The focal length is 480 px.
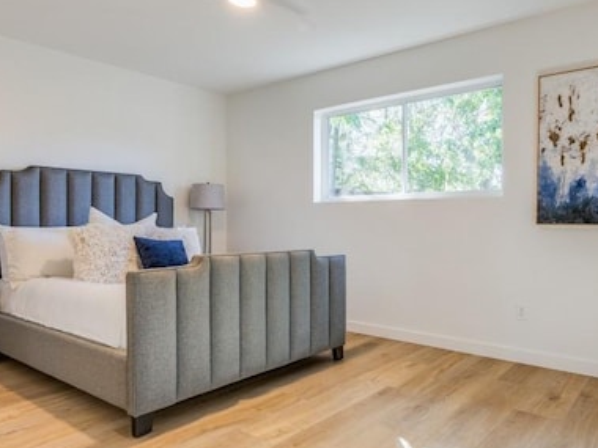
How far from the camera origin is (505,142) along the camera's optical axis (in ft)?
11.1

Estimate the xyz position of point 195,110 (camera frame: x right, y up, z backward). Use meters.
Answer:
(-1.08, 1.20, -5.12)

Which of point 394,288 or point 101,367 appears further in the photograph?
point 394,288

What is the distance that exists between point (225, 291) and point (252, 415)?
2.16 ft

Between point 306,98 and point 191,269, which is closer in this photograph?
point 191,269

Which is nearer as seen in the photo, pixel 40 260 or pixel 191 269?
pixel 191 269

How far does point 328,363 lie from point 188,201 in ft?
7.99

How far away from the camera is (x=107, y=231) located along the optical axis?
3.45m

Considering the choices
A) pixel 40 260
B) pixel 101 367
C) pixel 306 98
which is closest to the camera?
pixel 101 367

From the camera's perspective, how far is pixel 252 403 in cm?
263

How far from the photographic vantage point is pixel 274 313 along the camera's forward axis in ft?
9.60

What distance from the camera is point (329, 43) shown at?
3.77 m

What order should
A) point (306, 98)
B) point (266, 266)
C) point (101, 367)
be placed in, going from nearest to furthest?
point (101, 367) < point (266, 266) < point (306, 98)

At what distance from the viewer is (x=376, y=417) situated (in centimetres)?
243

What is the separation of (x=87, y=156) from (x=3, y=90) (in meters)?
0.77

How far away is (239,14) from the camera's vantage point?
10.7 feet

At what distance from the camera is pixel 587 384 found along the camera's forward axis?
9.31 ft

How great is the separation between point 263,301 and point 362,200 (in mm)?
1728

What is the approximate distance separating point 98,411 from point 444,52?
3.39 metres

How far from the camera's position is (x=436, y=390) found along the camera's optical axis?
2.80 metres

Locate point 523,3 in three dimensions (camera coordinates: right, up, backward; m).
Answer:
(1.44, 1.41, -3.02)

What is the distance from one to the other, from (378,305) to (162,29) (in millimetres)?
2782

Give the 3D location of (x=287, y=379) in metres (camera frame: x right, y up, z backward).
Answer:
(-0.07, -0.99, -3.03)
